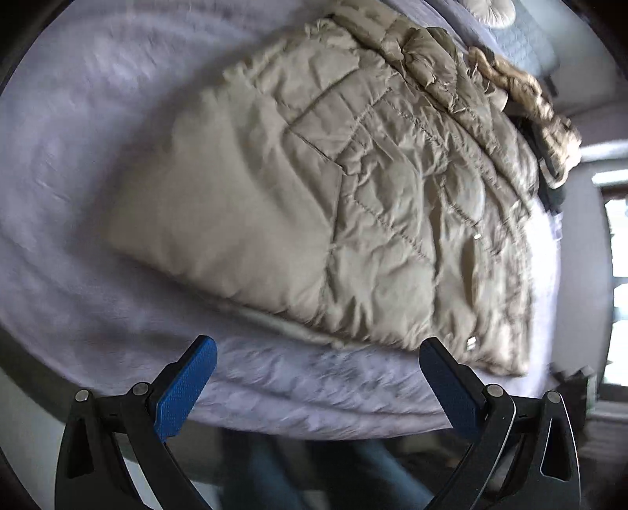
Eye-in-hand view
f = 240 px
Input: What depth would a depth sensor at the camera report for the spot at 376,323?
Output: About 13.2cm
Input: As seen in the photo, which lies farther from the camera: the spot at 431,320 or the spot at 431,115?
Output: The spot at 431,115
Input: Report the depth value at the spot at 420,391.
Output: About 17.6cm
Input: How far is the spot at 325,259 from me, looking through this camera?
Output: About 12.4cm
Input: How much distance separates the camera from the spot at 324,419?
Output: About 16.1cm
